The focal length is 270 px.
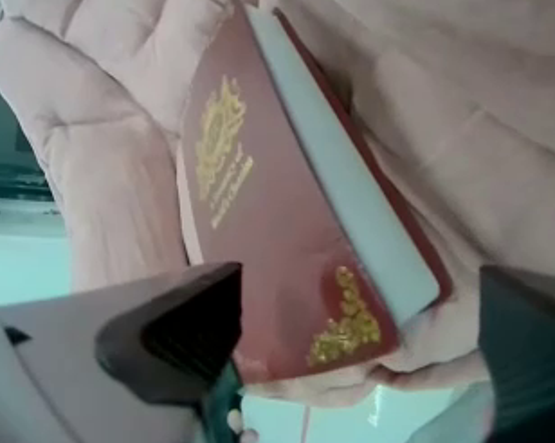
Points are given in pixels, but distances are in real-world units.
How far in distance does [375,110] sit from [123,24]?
426mm

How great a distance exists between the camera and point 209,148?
8.62 inches

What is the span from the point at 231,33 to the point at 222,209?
0.441 feet

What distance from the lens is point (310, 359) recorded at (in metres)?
0.138

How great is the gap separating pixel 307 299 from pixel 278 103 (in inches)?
3.84

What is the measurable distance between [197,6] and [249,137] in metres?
0.256

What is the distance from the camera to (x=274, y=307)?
6.21 inches

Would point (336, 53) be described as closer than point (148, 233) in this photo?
Yes

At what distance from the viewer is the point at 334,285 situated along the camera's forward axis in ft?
0.379

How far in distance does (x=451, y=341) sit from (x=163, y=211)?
14.09 inches

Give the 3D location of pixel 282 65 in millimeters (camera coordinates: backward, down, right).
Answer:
(-147, -91, -1)

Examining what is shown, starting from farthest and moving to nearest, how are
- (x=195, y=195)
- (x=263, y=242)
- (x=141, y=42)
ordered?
(x=141, y=42), (x=195, y=195), (x=263, y=242)

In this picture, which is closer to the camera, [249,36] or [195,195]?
[249,36]

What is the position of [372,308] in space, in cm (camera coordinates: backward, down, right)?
(-10.1, 3.4, 3.3)

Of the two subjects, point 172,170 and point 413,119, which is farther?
point 172,170

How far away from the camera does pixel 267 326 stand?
16.8 centimetres

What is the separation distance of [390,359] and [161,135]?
42.6 centimetres

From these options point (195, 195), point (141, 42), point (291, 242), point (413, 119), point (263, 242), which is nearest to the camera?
point (413, 119)

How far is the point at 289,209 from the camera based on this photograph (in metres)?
0.135

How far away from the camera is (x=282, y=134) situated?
13.4cm

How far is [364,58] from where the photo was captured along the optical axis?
0.127m

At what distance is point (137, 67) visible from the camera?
0.377 meters

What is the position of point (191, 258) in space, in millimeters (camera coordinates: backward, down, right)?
(-362, 48, -106)
